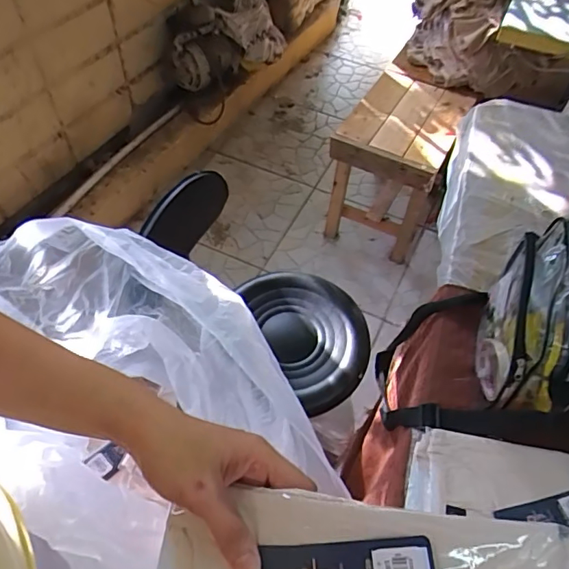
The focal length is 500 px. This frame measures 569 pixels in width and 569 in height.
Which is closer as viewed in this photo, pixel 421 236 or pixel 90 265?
pixel 90 265

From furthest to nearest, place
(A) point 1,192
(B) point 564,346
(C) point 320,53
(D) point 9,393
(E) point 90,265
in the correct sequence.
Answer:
(C) point 320,53 → (A) point 1,192 → (E) point 90,265 → (B) point 564,346 → (D) point 9,393

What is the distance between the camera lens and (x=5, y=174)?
4.764 ft

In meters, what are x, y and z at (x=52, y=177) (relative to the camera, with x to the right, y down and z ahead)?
(-0.735, -0.340, 1.599)

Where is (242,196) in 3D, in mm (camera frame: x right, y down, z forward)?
(-152, -318, 1821)

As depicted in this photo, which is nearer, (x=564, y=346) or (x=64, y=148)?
(x=564, y=346)

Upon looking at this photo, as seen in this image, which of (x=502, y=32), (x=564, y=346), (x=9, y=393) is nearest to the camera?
(x=9, y=393)

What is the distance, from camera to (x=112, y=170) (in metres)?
1.67

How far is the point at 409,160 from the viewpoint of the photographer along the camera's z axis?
1.34 meters

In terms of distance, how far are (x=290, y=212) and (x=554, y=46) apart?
3.033 feet

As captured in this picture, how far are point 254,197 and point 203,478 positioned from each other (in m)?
1.56

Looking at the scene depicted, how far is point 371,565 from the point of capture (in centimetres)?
29.9

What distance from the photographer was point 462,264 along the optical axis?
86.2cm

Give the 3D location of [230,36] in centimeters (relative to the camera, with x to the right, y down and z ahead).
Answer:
(-18.9, -87.2, 177.8)

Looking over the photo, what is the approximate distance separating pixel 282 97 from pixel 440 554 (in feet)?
6.77

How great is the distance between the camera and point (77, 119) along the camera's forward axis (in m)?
1.59

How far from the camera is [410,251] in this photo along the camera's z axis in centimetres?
168.3

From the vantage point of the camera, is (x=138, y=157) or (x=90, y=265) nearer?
(x=90, y=265)

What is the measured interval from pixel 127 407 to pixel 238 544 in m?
0.11

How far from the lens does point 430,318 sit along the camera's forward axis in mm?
822

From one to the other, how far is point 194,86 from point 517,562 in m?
1.79

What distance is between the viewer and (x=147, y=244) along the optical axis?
0.64 metres

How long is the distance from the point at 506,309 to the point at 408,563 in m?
0.49
